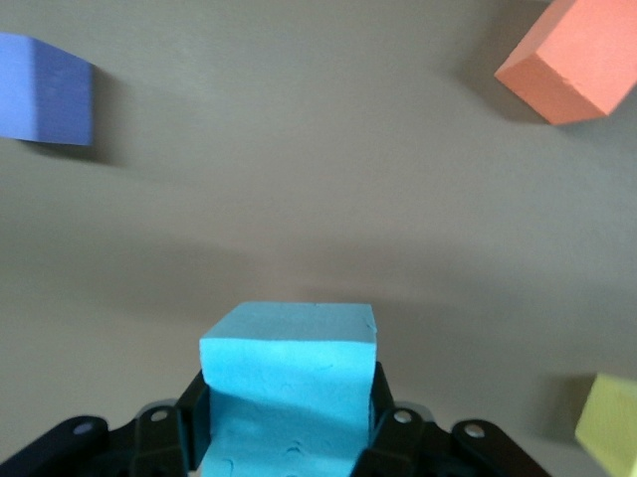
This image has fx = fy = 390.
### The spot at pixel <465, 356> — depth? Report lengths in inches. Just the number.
12.7

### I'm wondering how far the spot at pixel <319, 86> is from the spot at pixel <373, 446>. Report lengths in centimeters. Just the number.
24.9

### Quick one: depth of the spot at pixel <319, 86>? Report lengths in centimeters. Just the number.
28.3

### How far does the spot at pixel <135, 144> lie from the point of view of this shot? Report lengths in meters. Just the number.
0.294

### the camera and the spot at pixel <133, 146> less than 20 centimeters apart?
no

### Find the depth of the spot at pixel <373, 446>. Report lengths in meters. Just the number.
0.098

